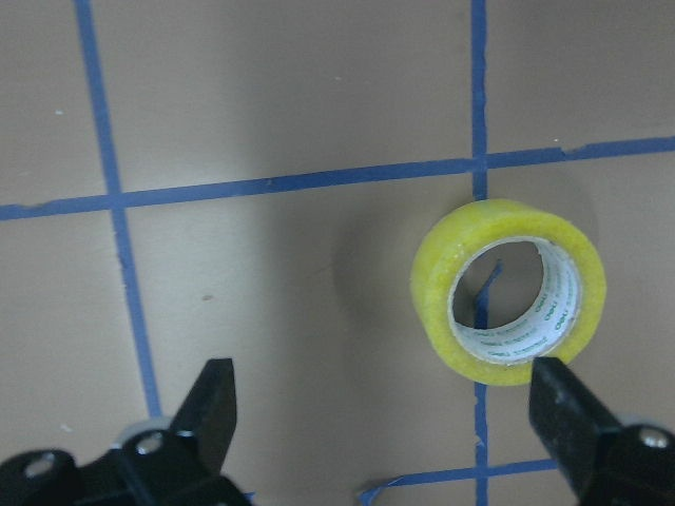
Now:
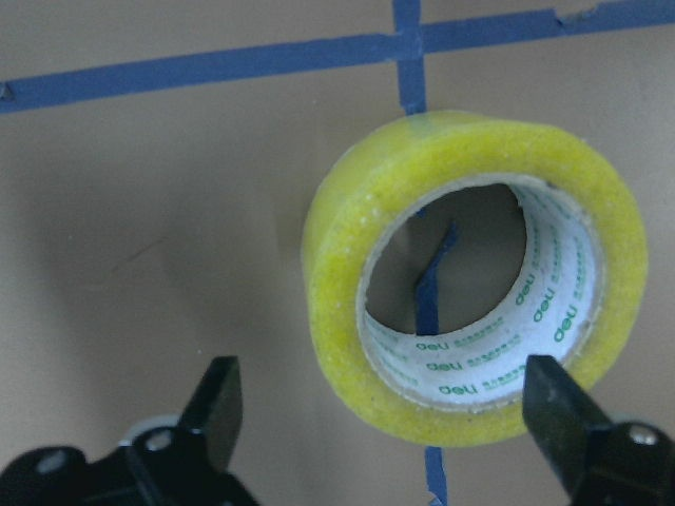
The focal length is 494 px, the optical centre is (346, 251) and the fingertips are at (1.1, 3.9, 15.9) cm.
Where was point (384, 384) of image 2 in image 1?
[459, 344]
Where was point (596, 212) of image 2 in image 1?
[576, 258]
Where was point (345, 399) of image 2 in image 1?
[438, 351]
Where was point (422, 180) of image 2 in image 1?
[486, 238]
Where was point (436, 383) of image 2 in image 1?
[486, 350]
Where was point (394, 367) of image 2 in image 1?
[464, 339]
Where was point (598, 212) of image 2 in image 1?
[577, 258]
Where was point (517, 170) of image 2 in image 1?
[534, 235]
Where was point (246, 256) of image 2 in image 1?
[379, 274]
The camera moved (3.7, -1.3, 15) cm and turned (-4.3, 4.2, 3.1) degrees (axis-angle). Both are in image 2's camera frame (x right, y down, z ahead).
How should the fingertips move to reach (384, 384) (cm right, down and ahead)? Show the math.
Same point in image 1: (459, 344)
Lens distortion: small
Corrected for the turn = (459, 344) rotated by (4.3, -4.2, -3.1) degrees = (424, 300)
Parallax in y = 300 - 384 = -84 px
Pixels from centre = 300 - 251 = 49 px
Depth = (focal length * move down - pixels from centre * move ahead) / parallax = (494 * (-1.3) - 49 * 15) / (-84) = (-642.2 - 735) / (-84) = -1377.2 / (-84) = 16.4 cm
Right of the camera = (x - centre x) * depth / focal length = (384 - 346) * 16.4 / 494 = 1.3 cm
Down from the camera = (y - centre y) * depth / focal length = (384 - 251) * 16.4 / 494 = 4.4 cm
From the fingertips = (right, down, depth) - fingertips = (1.3, 4.4, 16.4) - (1.1, 3.9, 15.9) = (0.2, 0.5, 0.5) cm
Between the fingers? yes
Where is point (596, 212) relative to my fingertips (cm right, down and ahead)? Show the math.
Same point in image 1: (576, 258)
Lens distortion: small
Corrected for the turn = (576, 258) rotated by (4.3, -4.2, -3.1) degrees = (533, 210)
Parallax in x = 533 - 596 = -63 px
Pixels from centre = 533 - 346 = 187 px
Depth = (focal length * move right - pixels from centre * move ahead) / parallax = (494 * 3.7 - 187 * 15) / (-63) = (1827.8 - 2805) / (-63) = -977.2 / (-63) = 15.5 cm
Right of the camera = (x - centre x) * depth / focal length = (596 - 346) * 15.5 / 494 = 7.8 cm
Down from the camera = (y - centre y) * depth / focal length = (212 - 251) * 15.5 / 494 = -1.2 cm
From the fingertips = (right, down, depth) - fingertips = (7.8, -1.2, 15.5) - (1.1, 3.9, 15.9) = (6.7, -5.1, -0.4) cm
Between the fingers? no
